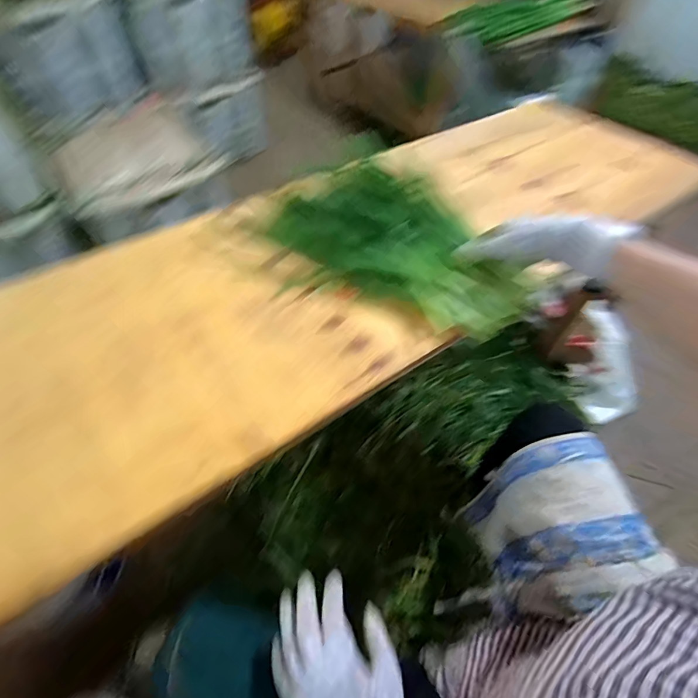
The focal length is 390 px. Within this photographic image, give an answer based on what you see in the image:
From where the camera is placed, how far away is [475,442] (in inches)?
40.18

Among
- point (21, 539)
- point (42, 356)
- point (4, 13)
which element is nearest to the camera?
point (21, 539)

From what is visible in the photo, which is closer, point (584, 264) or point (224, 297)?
point (584, 264)

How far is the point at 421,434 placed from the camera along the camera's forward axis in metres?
0.966

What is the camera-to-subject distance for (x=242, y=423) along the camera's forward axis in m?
0.436

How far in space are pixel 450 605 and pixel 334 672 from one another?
0.409 meters

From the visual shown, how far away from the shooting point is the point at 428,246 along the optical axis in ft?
1.843

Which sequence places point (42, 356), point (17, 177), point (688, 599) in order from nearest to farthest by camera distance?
point (688, 599) → point (42, 356) → point (17, 177)

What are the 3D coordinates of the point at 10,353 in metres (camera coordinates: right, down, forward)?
(-0.425, 0.006, 0.493)

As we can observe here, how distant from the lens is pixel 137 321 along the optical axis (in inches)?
21.61

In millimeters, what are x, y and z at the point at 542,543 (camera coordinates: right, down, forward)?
(250, 251, 507)

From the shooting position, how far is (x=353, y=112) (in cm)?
240.4

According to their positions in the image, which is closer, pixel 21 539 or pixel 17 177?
pixel 21 539

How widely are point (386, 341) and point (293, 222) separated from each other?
28.5 centimetres

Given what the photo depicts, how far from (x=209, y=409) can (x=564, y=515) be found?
1.520 ft

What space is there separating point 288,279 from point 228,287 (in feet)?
0.302

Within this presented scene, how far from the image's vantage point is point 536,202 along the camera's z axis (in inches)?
30.31

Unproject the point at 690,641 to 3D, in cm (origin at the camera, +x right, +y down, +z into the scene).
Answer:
(19.6, 16.7, 22.5)

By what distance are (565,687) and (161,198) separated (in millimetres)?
1515

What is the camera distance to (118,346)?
1.699ft

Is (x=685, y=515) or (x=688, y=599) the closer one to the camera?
(x=688, y=599)

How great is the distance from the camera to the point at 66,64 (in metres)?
1.665

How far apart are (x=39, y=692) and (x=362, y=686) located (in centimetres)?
67.4
